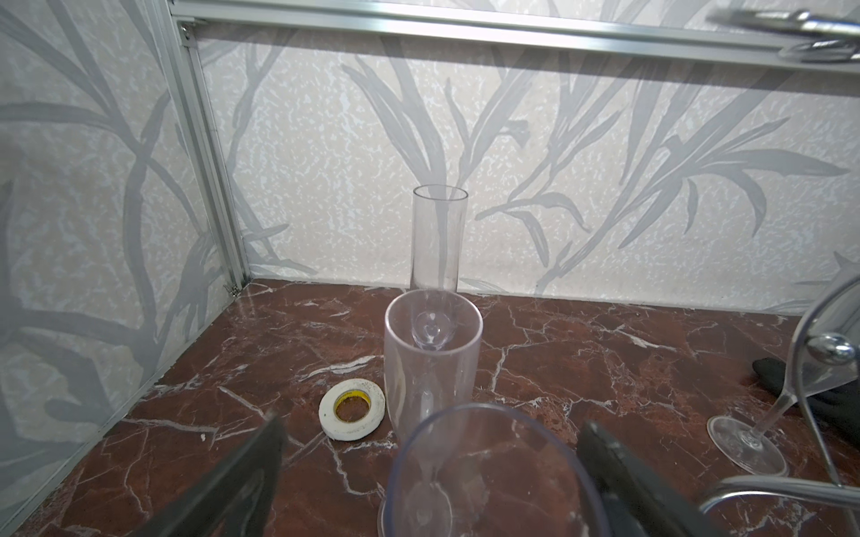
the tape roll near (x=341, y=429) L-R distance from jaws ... left 8.9 cm
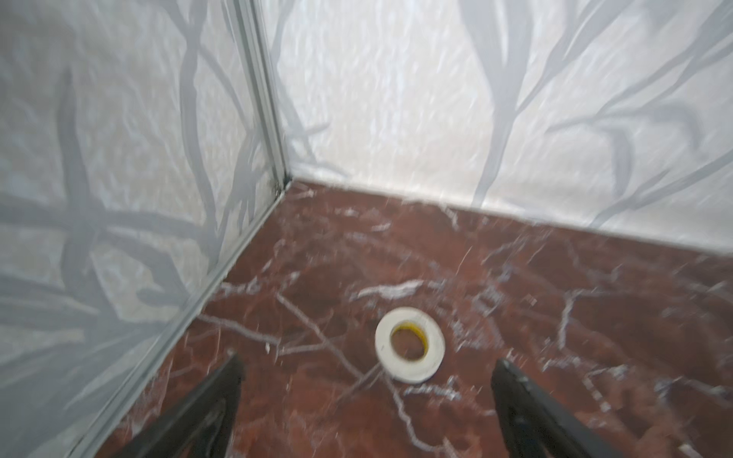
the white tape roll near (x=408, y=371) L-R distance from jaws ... right 4.6 cm
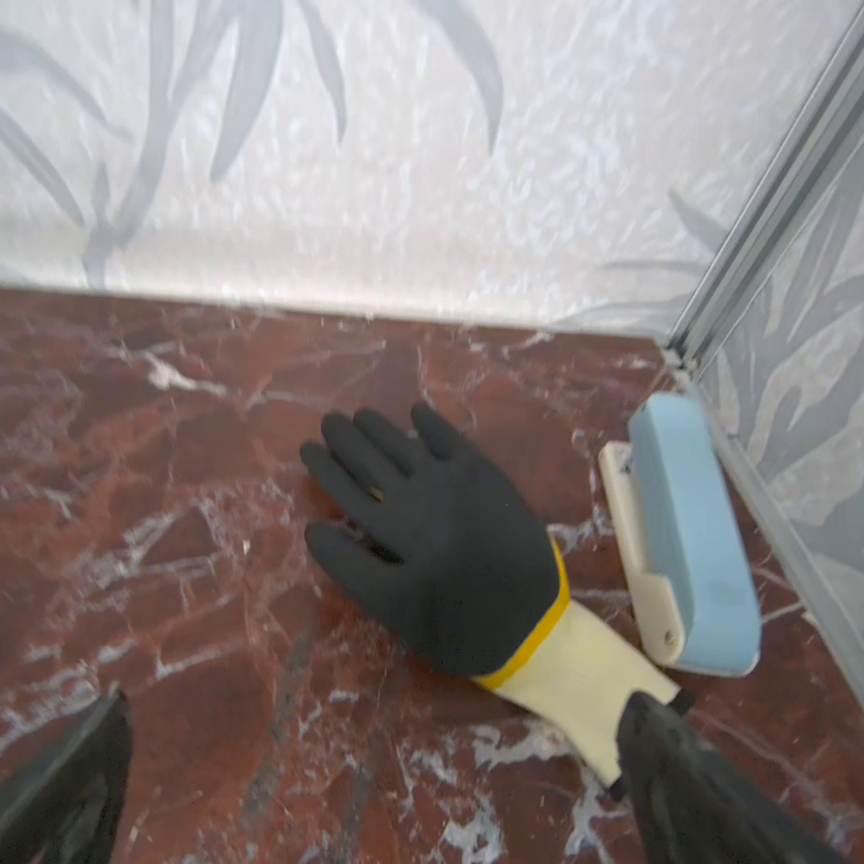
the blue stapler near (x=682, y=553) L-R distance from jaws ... right 16.5 cm
